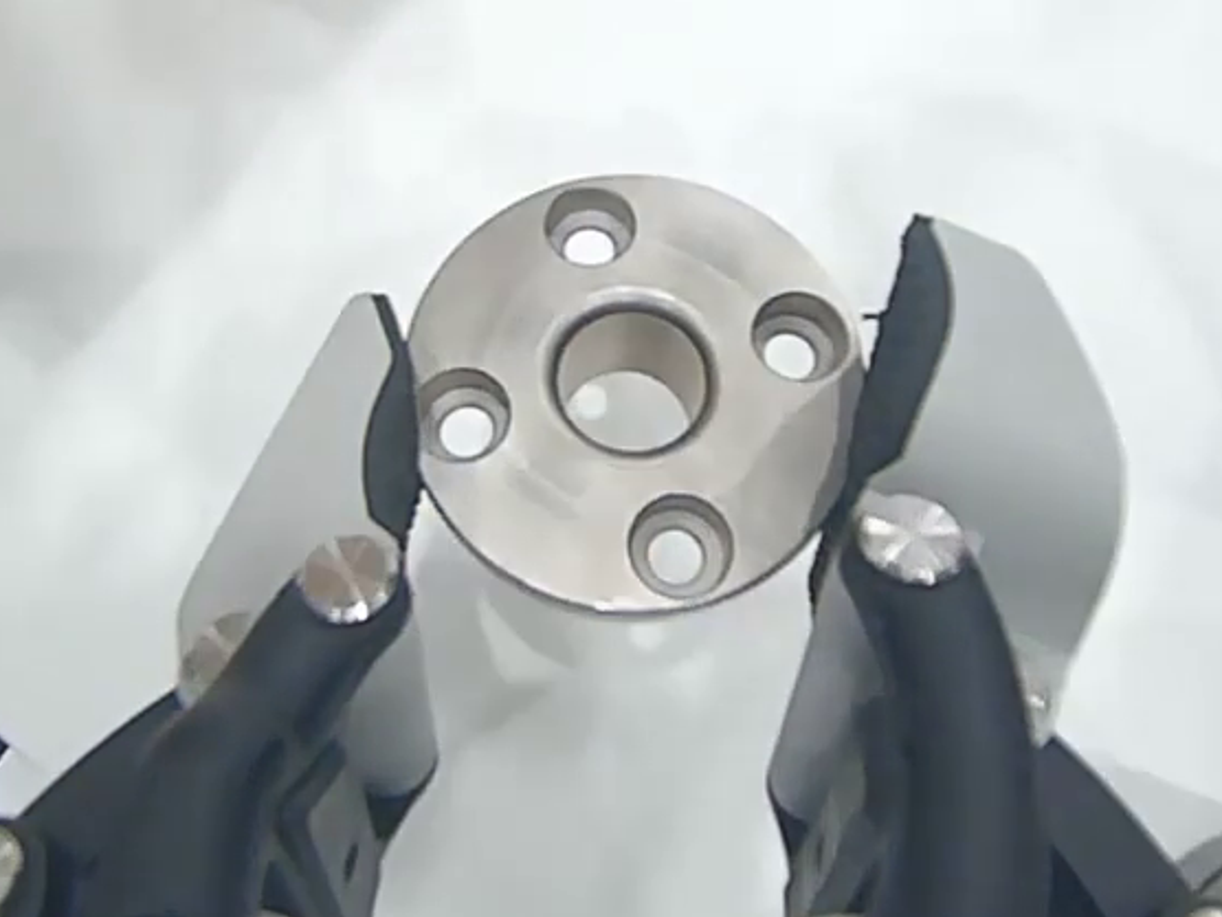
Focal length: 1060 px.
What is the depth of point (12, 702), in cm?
19.2
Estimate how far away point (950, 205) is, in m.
0.204
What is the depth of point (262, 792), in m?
0.077
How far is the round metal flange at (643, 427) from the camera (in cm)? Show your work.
Physical size ≈ 5.1 cm
Opposite edges: (616, 176), (664, 613)
Size in the image = √((664 − 616)² + (613 − 176)²) = 440 px
Distance = focal length × physical size ÷ size in the image = 1060 × 5.1 ÷ 440 = 12.3 cm
